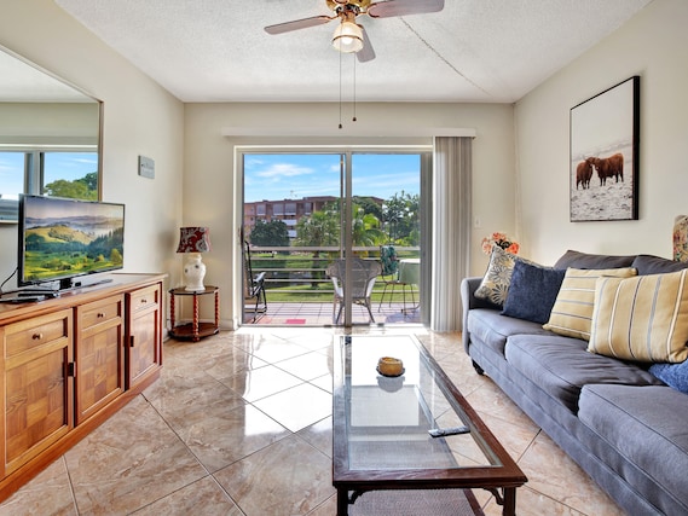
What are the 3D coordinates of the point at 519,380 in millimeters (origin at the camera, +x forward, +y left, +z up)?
(2093, -977, -680)

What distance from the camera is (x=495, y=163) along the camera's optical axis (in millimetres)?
4083

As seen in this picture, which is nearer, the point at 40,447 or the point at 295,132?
the point at 40,447

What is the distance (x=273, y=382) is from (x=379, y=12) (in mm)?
2413

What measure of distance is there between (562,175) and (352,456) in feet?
10.2

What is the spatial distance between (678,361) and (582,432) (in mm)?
506

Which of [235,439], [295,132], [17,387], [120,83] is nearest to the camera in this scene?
[17,387]

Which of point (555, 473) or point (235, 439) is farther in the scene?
point (235, 439)

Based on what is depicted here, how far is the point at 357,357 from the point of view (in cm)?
225

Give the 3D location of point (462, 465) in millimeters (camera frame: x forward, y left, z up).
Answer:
(1165, -367, -644)

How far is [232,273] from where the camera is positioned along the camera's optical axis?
4.15 meters

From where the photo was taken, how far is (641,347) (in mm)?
1696

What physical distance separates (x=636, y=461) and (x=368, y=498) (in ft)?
3.01

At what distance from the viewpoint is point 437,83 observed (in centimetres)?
356

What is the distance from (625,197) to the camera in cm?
258

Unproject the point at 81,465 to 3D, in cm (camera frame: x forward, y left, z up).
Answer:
(176, 121, -96)

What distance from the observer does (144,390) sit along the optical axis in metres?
2.58

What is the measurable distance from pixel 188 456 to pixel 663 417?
1948 mm

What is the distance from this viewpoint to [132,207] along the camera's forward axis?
126 inches

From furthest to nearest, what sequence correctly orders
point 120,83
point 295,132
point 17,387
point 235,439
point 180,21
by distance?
point 295,132 > point 120,83 > point 180,21 > point 235,439 > point 17,387

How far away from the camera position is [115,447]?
1.91m

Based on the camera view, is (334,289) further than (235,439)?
Yes

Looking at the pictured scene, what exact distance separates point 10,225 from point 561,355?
292 cm
